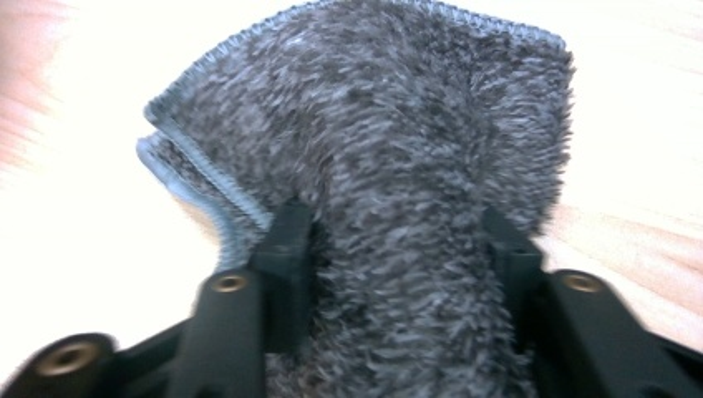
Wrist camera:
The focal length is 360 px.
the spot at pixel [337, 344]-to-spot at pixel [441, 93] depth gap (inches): 1.2
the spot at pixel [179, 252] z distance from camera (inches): 4.5
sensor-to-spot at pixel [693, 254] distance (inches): 4.5
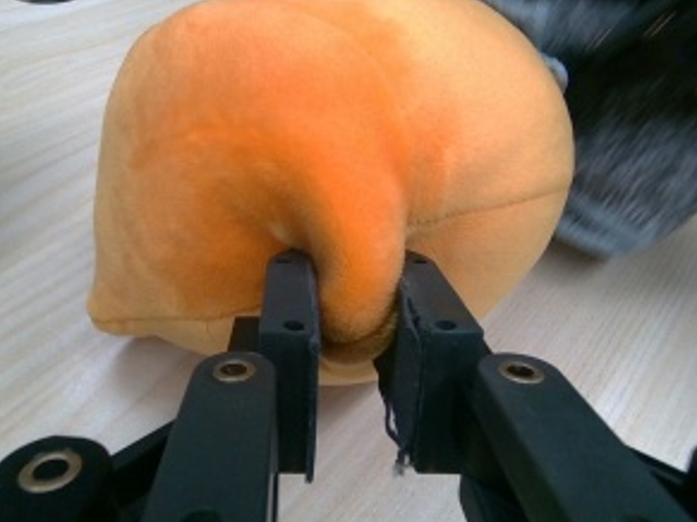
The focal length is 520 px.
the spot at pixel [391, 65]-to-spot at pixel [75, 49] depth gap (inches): 7.1
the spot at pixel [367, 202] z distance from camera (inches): 3.5
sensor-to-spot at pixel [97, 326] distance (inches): 6.1
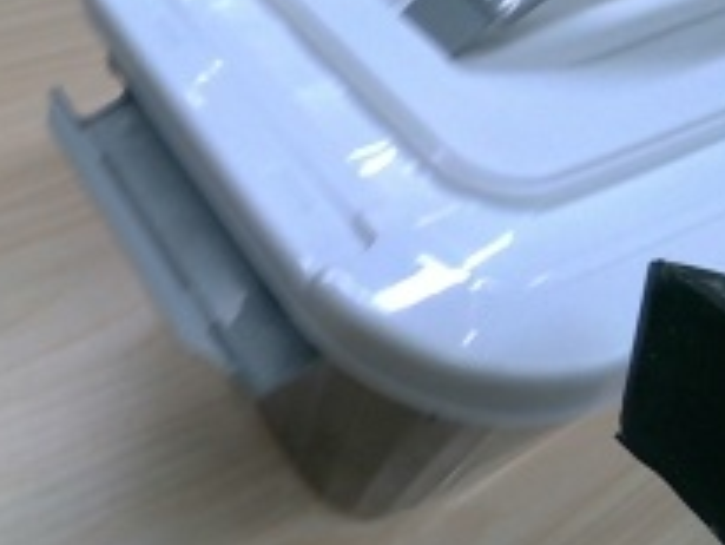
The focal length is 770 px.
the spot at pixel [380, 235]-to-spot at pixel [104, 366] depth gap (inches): 4.5
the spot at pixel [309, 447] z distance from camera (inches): 9.5
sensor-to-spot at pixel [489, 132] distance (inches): 6.2
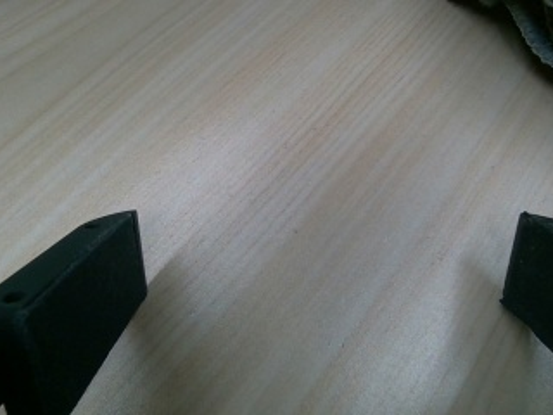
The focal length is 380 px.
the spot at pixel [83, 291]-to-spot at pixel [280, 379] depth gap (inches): 1.0
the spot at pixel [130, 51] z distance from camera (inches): 5.6
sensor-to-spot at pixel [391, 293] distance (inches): 3.9
